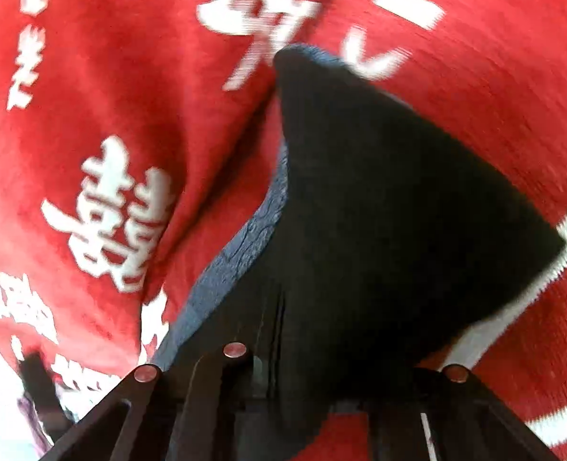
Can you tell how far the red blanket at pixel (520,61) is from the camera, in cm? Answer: 7.2
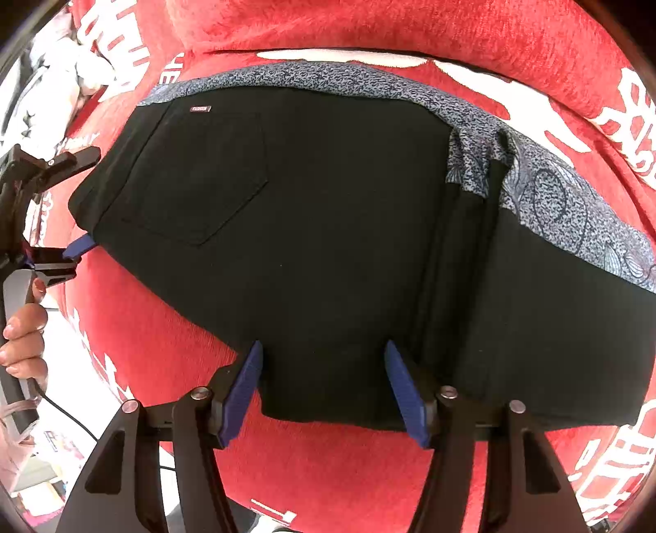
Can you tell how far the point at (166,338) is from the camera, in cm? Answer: 15.4
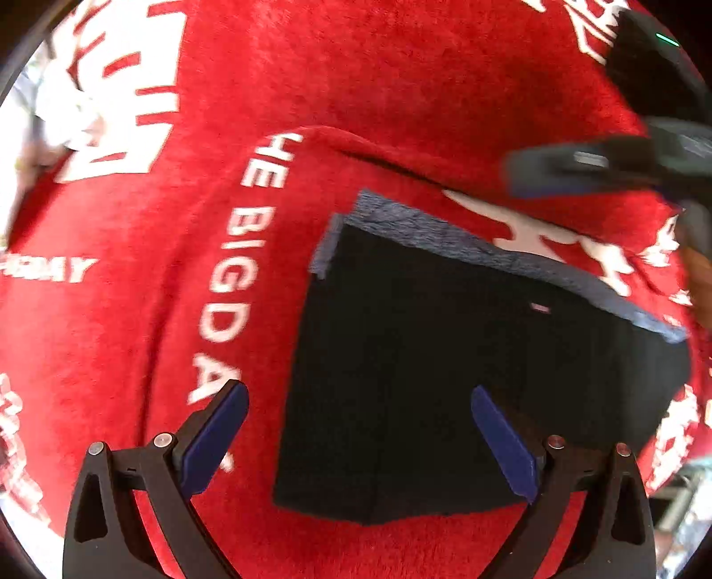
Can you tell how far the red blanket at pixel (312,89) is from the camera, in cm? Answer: 18.2
